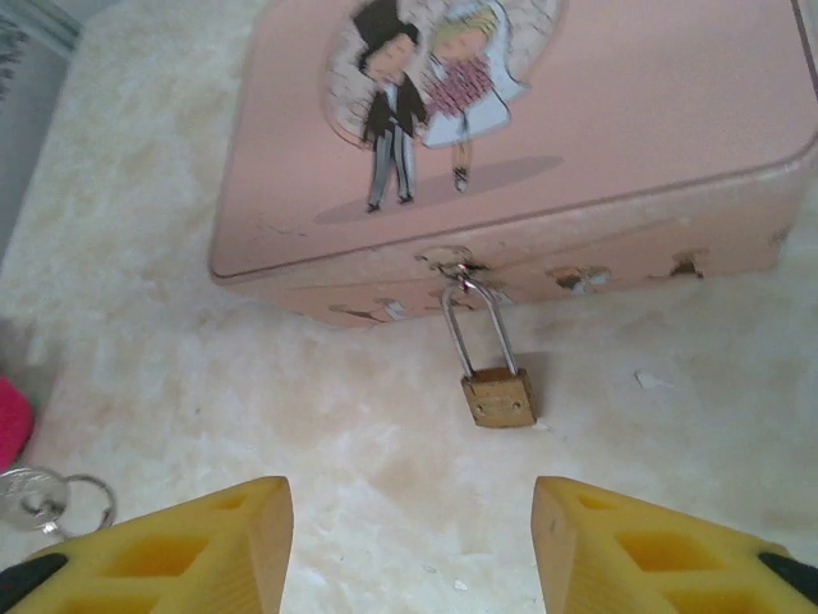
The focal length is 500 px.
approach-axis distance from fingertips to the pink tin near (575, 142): 11cm
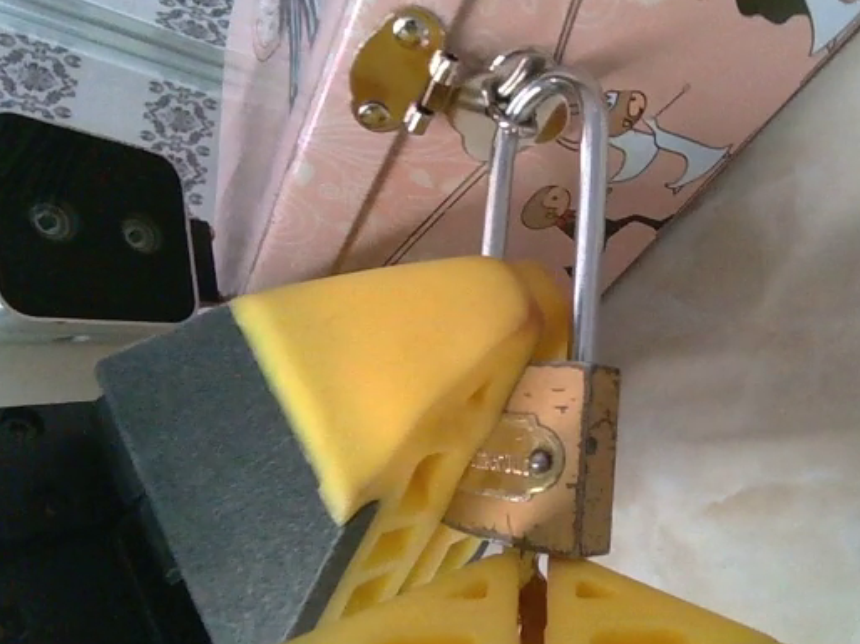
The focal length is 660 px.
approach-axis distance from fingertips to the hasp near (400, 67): 4cm
